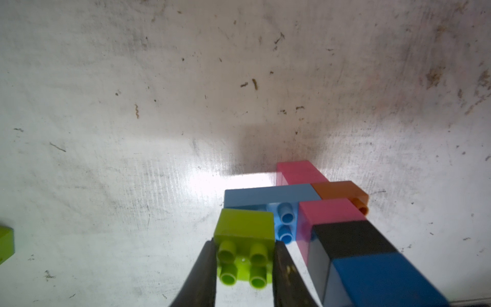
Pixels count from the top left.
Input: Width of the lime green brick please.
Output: About 29mm.
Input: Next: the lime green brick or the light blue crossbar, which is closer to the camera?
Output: The lime green brick, I think.
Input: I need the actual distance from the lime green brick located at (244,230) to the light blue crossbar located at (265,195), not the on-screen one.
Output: It comes to 35mm.
